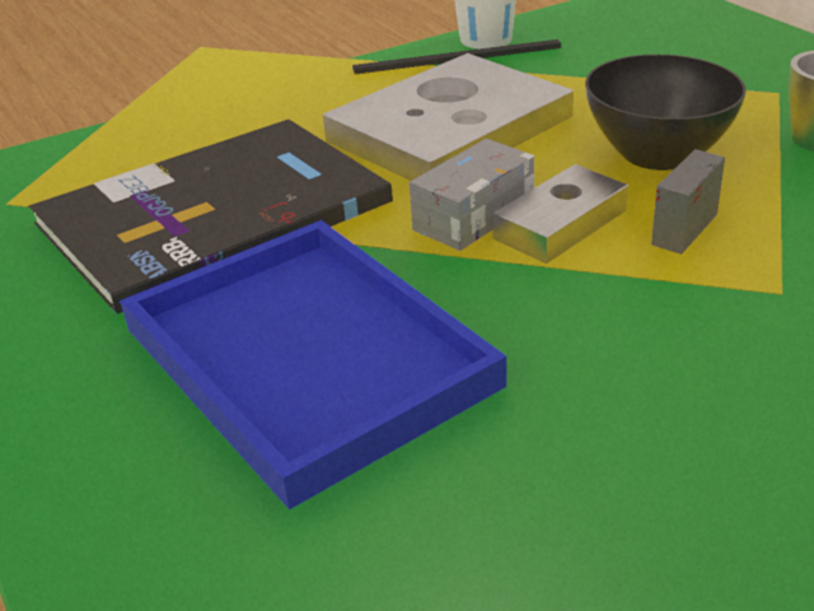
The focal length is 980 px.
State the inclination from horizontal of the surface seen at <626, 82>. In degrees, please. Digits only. 68
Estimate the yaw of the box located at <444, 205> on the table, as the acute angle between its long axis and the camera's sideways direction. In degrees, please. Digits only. 47
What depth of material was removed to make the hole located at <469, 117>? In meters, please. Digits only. 0.006
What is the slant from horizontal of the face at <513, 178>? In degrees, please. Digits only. 89
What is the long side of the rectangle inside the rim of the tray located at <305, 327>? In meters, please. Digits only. 0.172
